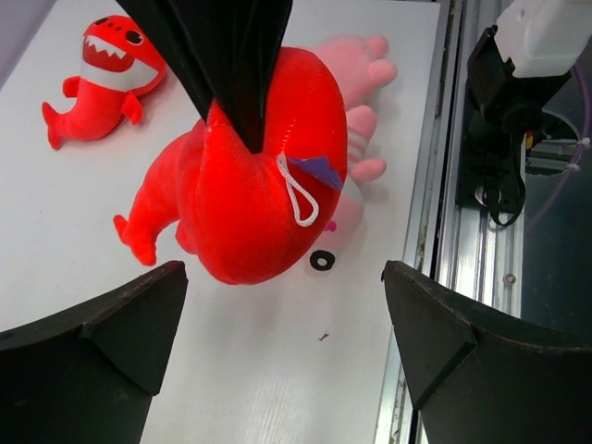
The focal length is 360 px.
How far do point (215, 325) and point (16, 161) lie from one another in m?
0.421

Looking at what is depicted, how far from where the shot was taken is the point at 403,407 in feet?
1.218

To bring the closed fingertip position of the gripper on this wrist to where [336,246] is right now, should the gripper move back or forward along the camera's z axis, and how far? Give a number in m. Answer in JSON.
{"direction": "forward", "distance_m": 0.249}

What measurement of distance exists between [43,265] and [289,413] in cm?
37.6

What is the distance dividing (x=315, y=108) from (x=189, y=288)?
12.79 inches

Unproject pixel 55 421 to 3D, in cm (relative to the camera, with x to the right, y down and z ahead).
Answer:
(-4.9, 3.9, 7.2)

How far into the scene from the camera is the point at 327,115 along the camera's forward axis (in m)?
0.190

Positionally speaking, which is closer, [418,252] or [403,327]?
[403,327]

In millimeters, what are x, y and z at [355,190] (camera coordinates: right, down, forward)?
(64, -42, 406)

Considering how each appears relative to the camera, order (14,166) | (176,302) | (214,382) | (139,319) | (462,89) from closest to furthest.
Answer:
(139,319) → (176,302) → (214,382) → (462,89) → (14,166)

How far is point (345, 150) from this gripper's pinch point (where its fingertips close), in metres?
0.082

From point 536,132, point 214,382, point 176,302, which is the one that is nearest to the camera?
point 176,302

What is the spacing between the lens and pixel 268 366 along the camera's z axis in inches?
15.75

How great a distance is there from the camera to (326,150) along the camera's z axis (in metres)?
0.186

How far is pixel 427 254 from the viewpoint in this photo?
0.425 metres

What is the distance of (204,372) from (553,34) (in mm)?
456

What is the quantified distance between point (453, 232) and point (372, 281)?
11.5 centimetres

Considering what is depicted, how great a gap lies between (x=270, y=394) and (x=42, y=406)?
35.5 cm

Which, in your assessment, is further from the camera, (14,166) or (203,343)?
(14,166)

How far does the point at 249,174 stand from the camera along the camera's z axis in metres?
0.163

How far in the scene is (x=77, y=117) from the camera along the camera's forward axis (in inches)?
20.19

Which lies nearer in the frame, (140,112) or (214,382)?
(214,382)

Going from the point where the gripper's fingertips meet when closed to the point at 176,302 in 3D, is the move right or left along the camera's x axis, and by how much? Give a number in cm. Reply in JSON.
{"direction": "left", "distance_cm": 4.1}

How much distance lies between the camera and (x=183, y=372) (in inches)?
16.12

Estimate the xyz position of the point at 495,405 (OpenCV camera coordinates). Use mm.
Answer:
(38, 34, 68)

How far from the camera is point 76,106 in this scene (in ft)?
1.678

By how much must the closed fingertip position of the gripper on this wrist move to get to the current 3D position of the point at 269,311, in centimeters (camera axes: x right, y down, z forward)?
(-2.8, 8.1, 27.2)
